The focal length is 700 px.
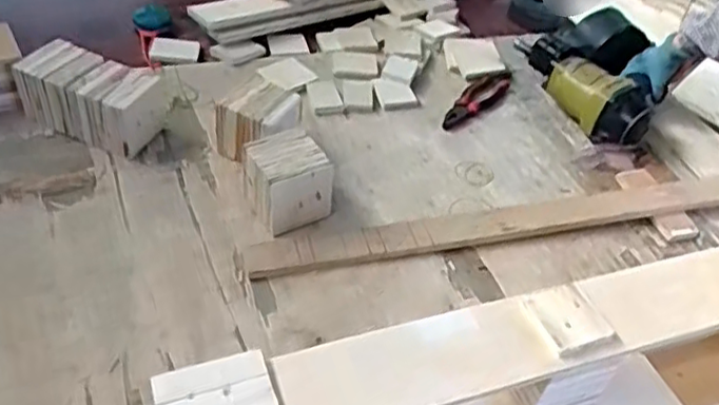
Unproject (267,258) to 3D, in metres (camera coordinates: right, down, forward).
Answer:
(-0.118, 0.072, 0.893)

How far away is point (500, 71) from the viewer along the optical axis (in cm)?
119.5

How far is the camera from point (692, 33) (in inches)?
43.08

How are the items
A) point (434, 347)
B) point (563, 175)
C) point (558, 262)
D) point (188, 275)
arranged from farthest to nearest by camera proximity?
1. point (563, 175)
2. point (558, 262)
3. point (188, 275)
4. point (434, 347)

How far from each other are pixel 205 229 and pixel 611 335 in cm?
52.1

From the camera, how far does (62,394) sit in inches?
28.93

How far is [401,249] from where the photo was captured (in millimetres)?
920

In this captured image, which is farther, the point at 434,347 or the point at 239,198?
the point at 239,198

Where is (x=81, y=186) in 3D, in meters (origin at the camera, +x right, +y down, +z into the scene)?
(-0.385, -0.023, 0.969)

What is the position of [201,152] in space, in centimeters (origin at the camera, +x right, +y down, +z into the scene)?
(-23.4, -7.4, 103.7)

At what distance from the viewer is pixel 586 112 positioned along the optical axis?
1109 millimetres

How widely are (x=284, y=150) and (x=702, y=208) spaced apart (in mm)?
631

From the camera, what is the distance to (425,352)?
2.081 ft

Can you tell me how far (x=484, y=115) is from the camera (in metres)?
1.156

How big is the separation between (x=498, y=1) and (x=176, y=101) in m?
0.714

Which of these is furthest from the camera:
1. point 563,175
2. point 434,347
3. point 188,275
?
point 563,175

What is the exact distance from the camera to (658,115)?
1.218 m

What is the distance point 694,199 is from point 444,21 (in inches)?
22.28

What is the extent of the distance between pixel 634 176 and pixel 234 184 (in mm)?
607

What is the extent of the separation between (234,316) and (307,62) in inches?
21.17

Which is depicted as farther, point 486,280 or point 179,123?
point 179,123

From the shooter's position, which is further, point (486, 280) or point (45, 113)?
point (45, 113)

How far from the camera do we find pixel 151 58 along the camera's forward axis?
1206 mm
